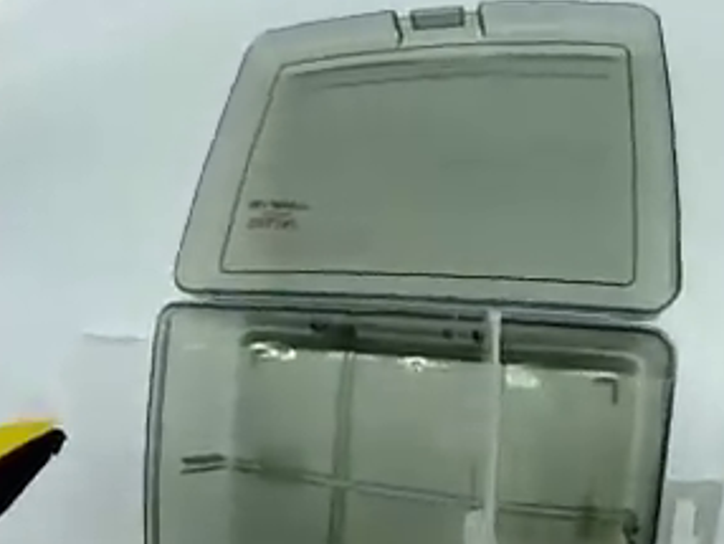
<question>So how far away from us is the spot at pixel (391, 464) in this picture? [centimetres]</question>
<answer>18.2 cm</answer>
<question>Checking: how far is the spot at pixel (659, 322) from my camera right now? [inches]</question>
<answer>6.3 in</answer>
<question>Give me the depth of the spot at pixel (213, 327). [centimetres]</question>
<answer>19.4 cm</answer>
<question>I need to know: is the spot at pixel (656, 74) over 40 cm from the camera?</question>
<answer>no</answer>
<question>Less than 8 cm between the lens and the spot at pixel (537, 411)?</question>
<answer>no</answer>
